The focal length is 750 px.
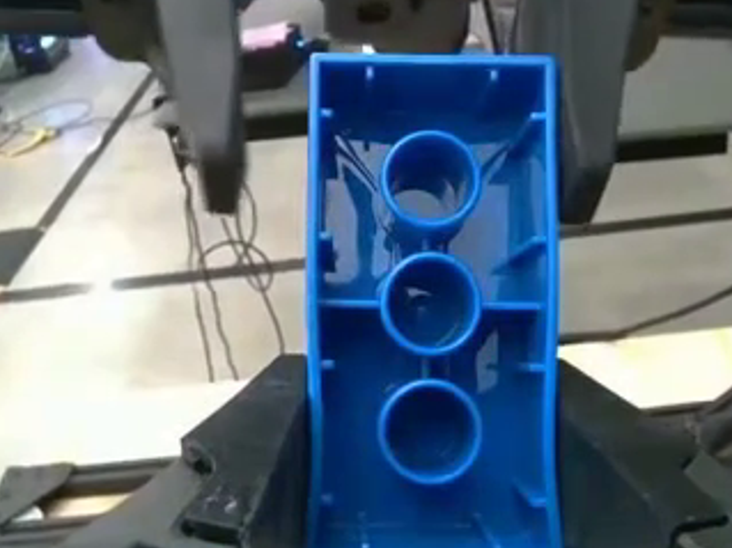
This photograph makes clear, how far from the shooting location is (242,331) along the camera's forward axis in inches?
88.15

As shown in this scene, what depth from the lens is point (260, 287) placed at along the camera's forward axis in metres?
2.412

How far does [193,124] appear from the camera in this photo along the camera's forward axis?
0.314ft

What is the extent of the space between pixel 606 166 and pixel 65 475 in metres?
0.620

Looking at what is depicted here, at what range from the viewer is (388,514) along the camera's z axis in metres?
0.097

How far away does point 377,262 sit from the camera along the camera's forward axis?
0.347 feet

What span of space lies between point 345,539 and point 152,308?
2431mm

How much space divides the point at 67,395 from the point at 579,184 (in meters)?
2.242

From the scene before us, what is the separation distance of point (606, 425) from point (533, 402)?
15 millimetres

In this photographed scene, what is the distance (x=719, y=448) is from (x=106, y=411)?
535 mm

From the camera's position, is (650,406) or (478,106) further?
(650,406)

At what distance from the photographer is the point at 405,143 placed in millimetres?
96

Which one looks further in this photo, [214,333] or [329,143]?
[214,333]

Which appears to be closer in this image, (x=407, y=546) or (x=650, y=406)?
(x=407, y=546)

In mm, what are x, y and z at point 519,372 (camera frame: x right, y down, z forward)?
(21, 13, 101)

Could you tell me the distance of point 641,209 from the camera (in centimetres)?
249.2

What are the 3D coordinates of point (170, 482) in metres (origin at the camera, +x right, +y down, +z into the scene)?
(-0.018, 0.019, 0.068)

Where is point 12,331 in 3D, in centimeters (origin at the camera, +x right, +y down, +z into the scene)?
(-117.7, 19.1, 244.1)

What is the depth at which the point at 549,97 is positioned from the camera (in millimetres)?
96

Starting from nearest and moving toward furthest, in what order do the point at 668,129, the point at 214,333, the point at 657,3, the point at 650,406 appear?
the point at 657,3 → the point at 650,406 → the point at 668,129 → the point at 214,333

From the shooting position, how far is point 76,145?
148.33 inches

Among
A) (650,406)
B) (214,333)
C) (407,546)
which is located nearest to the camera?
(407,546)

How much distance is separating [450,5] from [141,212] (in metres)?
3.019
